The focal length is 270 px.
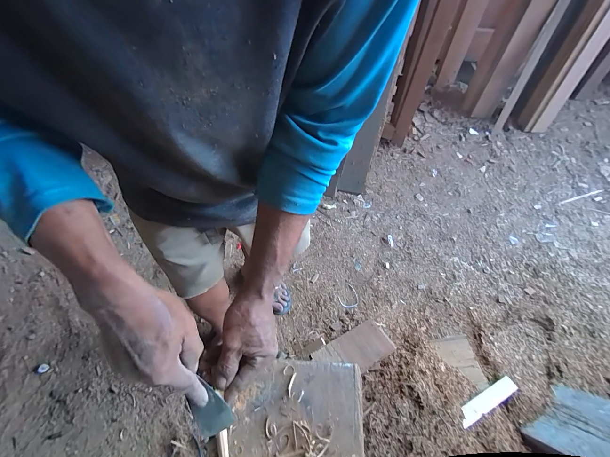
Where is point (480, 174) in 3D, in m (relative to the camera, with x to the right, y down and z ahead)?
(0.946, -0.293, 1.482)

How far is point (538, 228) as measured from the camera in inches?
53.29

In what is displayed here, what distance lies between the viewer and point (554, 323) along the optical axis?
110.3 centimetres

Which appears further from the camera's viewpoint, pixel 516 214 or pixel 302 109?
pixel 516 214

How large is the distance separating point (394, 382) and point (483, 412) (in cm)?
28.2

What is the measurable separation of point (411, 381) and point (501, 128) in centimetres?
155.9

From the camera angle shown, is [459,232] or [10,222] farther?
[459,232]

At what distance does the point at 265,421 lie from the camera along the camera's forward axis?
36.8 centimetres

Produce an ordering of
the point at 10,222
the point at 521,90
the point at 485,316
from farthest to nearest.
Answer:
the point at 521,90 > the point at 485,316 > the point at 10,222

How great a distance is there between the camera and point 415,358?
973 millimetres

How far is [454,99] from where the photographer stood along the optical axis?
5.902 feet

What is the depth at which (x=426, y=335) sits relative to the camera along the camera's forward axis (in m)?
1.05

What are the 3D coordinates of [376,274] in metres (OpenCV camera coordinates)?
(0.310, 0.200, 1.185)

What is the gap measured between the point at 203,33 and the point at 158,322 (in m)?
0.25

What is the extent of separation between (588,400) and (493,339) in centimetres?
28.3

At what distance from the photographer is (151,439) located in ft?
2.84

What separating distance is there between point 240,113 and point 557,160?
2.07 metres

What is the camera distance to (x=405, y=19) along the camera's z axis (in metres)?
0.21

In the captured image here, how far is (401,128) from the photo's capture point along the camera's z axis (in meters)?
1.54

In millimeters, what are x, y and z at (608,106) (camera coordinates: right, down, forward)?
(1938, -776, 1752)

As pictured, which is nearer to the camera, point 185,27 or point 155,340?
point 185,27

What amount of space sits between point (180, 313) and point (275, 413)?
20.2 centimetres

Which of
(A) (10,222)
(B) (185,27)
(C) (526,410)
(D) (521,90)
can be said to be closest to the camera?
(B) (185,27)
